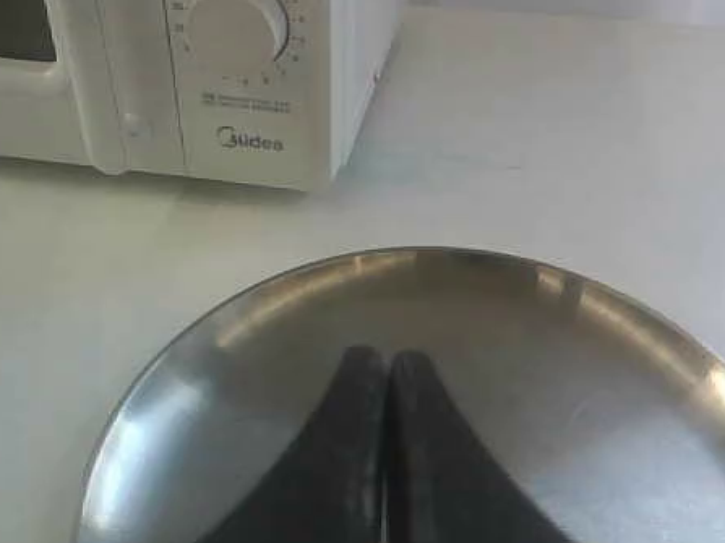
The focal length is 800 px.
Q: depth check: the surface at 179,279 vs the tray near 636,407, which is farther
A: The surface at 179,279.
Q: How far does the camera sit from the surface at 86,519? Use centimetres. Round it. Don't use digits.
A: Twenty-seven centimetres.
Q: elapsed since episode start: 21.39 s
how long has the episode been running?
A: 21.39 s
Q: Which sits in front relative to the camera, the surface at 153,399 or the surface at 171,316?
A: The surface at 153,399.
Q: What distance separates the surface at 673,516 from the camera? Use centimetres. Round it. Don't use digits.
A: Twenty-nine centimetres.
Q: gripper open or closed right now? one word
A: Closed
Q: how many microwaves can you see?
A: Just one
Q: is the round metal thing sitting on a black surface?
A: No, the surface under it is white or off-white.
